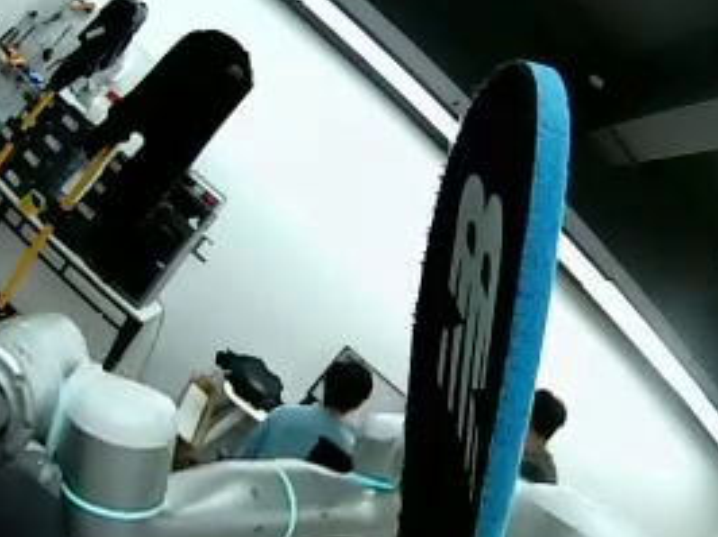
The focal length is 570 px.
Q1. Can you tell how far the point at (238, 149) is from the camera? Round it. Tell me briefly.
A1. Estimated at 10ft.

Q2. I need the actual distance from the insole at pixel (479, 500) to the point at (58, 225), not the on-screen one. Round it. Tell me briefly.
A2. Around 10ft, point to point.

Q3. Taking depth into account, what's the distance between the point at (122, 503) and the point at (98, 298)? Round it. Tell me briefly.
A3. About 10ft.

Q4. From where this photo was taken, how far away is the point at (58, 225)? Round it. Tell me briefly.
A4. Roughly 8ft.

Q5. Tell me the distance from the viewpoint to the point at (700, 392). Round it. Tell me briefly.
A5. Depth: 11ft.

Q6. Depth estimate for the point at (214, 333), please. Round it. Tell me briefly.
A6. Roughly 10ft.

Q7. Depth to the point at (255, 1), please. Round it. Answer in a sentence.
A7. It's 10ft away.

